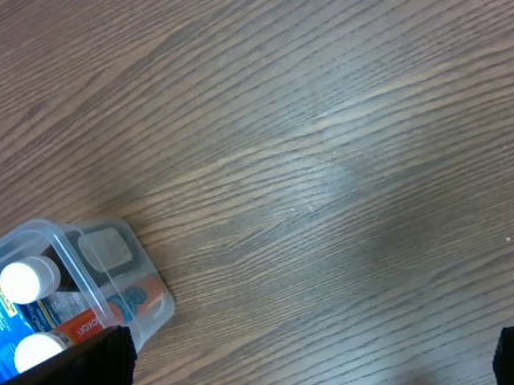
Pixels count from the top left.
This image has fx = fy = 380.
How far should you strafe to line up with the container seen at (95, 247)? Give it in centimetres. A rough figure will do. 17 to the left
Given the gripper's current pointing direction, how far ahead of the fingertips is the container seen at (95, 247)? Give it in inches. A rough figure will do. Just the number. 8
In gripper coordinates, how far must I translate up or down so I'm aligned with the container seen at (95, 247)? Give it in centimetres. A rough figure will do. 8 down
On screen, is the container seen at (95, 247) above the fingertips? yes
